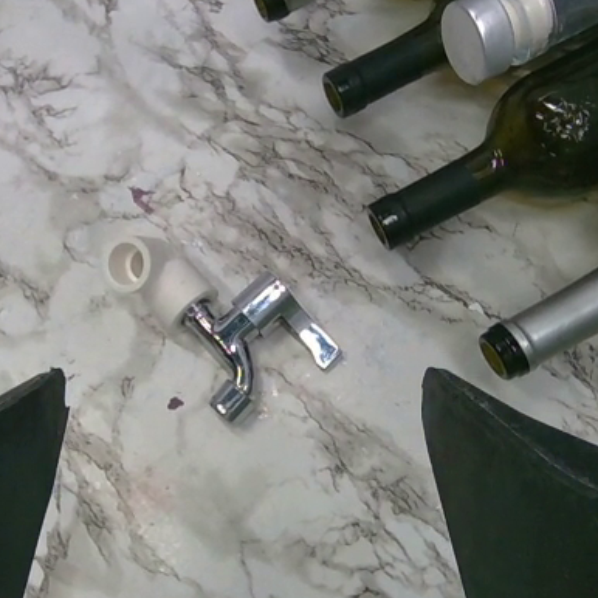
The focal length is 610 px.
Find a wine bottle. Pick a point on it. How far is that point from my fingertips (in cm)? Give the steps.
Where the fingertips would meet: pixel (241, 386), depth ≈ 14.9 cm
Wine bottle: pixel (575, 123), depth ≈ 31.2 cm
Ahead = object depth - fingertip depth = 31.2 - 14.9 = 16.3 cm
Right of the fingertips ≈ 16.7 cm
Down from the fingertips ≈ -11.4 cm
Distance = √(ahead² + right² + down²) = √(16.3² + 16.7² + (-11.4)²) = 26.0 cm
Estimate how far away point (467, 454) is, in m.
0.114
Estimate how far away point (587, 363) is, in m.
0.336
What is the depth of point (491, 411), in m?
0.110
